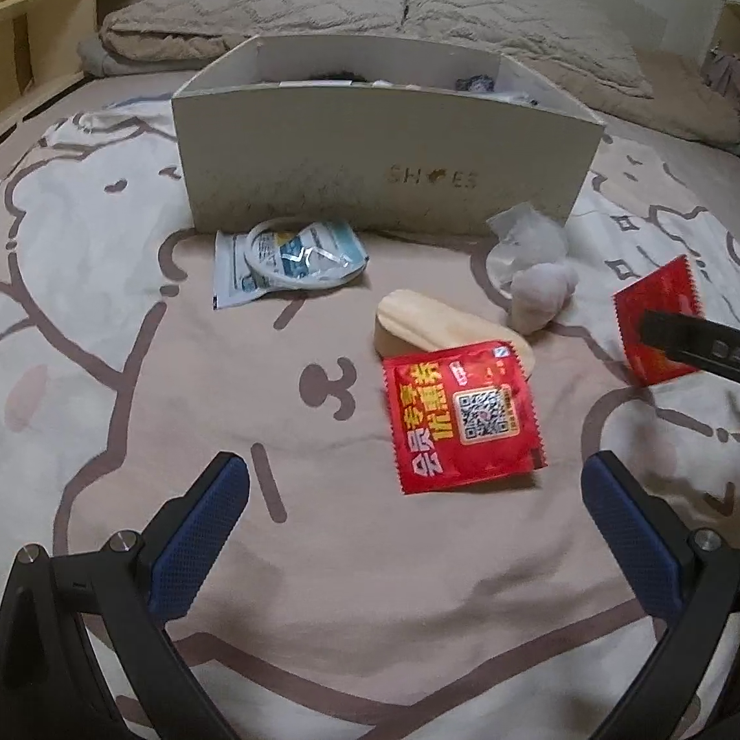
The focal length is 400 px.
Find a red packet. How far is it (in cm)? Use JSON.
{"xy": [465, 423], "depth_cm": 16.8}
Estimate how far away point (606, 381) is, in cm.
22.1
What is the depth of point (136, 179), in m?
0.302
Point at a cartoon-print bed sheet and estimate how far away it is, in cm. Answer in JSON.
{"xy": [72, 376], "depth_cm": 16.3}
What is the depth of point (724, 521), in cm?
15.8
